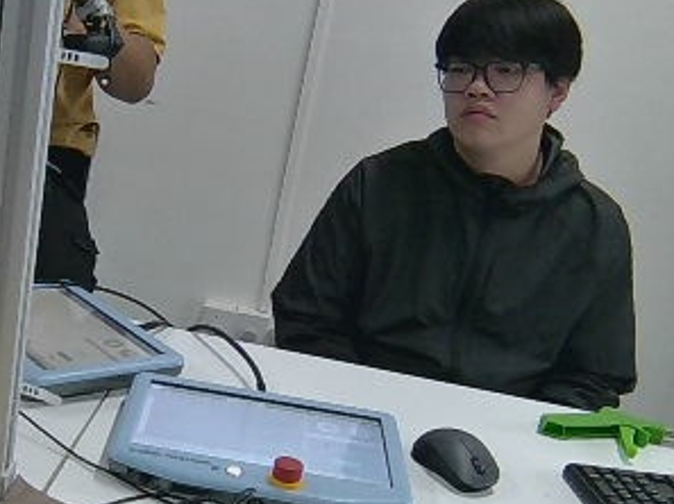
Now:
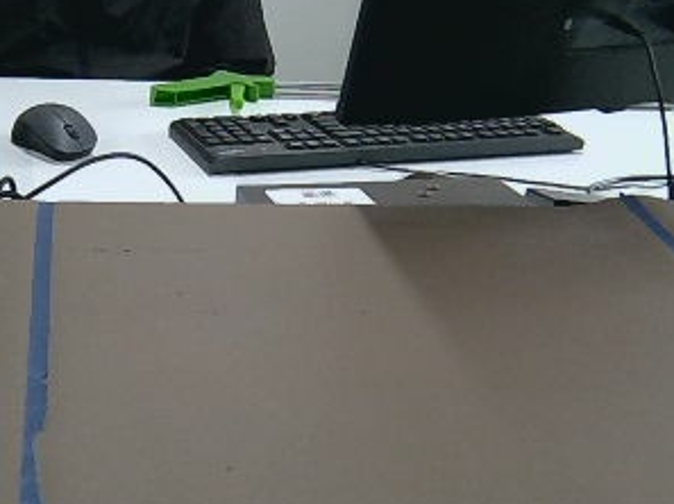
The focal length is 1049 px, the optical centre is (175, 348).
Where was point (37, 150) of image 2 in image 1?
[440, 475]
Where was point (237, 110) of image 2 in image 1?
[629, 458]
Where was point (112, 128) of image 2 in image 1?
[507, 459]
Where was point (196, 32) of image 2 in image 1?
[570, 342]
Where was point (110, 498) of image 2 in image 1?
out of view
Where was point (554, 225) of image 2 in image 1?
out of view
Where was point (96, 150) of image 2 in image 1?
[495, 483]
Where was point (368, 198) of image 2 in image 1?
out of view
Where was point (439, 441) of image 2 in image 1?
out of view
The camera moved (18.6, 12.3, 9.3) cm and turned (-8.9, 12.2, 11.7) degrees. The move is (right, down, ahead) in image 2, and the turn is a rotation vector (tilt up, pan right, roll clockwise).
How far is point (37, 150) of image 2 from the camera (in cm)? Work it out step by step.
Same point in image 1: (440, 475)
Lens distortion: small
Corrected for the turn = (440, 475) rotated by (8.9, -12.2, -11.7) degrees = (215, 279)
Disparity in x = 215 - 37 = 178 px
Pixels from centre = 215 - 175 = 40 px
Depth = (focal length * move right - pixels from centre * move ahead) / disparity = (1049 * 18.6 - 40 * 9.3) / 178 = (19511.4 - 372) / 178 = 19139.4 / 178 = 107.5 cm
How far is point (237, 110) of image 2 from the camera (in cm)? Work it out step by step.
Same point in image 1: (629, 458)
Lens distortion: small
Corrected for the turn = (629, 458) rotated by (8.9, -12.2, -11.7) degrees = (380, 227)
Disparity in x = 380 - 237 = 143 px
Pixels from centre = 380 - 175 = 205 px
Depth = (focal length * move right - pixels from centre * move ahead) / disparity = (1049 * 18.6 - 205 * 9.3) / 143 = (19511.4 - 1906.5) / 143 = 17604.9 / 143 = 123.1 cm
